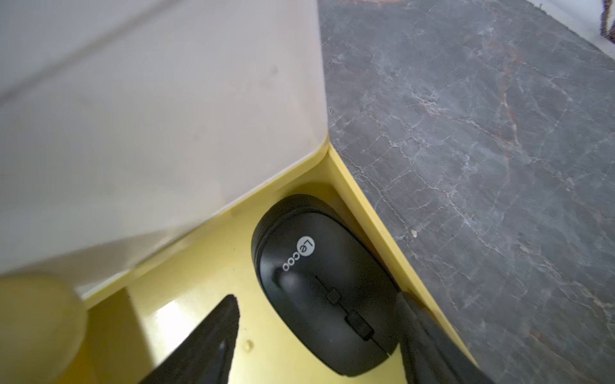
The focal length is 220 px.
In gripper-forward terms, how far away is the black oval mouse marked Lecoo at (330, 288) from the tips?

roughly 14 millimetres

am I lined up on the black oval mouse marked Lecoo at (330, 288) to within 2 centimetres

yes

